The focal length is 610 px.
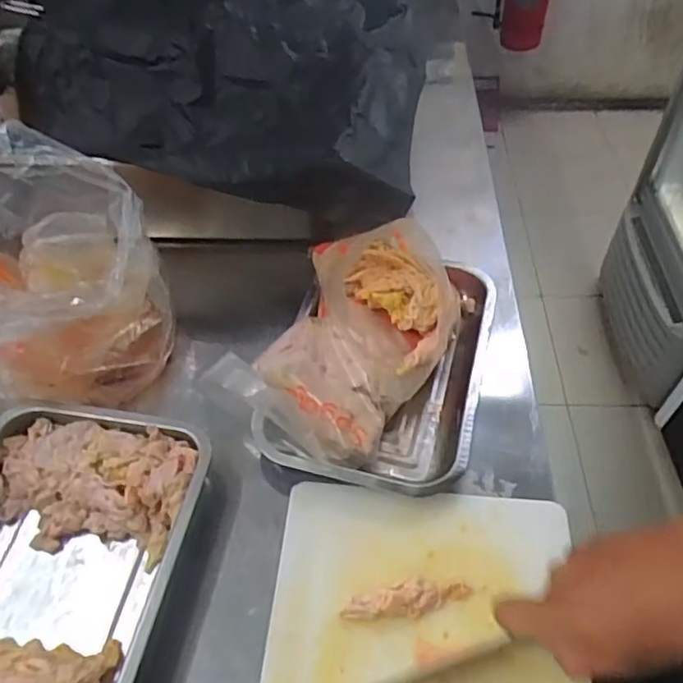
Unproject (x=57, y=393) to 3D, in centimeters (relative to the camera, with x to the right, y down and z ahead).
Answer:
(-26.8, 4.9, 57.1)

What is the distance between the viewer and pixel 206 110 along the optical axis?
84.7cm

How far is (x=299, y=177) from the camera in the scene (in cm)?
65.5

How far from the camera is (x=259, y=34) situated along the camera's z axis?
848 millimetres

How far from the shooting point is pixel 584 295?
6.265 ft

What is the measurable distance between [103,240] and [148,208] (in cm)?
14.1

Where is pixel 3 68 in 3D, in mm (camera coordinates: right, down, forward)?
(-474, -383, 849)

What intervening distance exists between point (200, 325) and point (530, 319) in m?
1.255

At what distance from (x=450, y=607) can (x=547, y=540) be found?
0.100 metres

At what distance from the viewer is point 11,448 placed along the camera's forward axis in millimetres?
567

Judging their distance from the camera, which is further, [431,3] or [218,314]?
[431,3]

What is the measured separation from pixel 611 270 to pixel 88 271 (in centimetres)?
159.2

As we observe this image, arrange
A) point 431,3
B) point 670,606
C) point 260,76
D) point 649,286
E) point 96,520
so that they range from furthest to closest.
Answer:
point 649,286 > point 431,3 > point 260,76 > point 96,520 > point 670,606

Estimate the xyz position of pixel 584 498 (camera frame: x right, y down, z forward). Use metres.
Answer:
(0.625, 0.404, 1.555)

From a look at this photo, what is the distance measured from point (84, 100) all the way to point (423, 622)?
2.662 ft

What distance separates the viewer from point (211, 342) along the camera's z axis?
908 millimetres

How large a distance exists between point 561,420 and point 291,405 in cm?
126.7

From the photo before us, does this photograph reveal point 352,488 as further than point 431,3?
No

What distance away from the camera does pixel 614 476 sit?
5.143ft

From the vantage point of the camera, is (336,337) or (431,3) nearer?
(336,337)

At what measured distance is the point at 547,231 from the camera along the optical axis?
82.36 inches

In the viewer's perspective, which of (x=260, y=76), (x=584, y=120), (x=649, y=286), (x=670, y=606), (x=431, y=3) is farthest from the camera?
(x=584, y=120)

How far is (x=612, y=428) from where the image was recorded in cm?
160.8
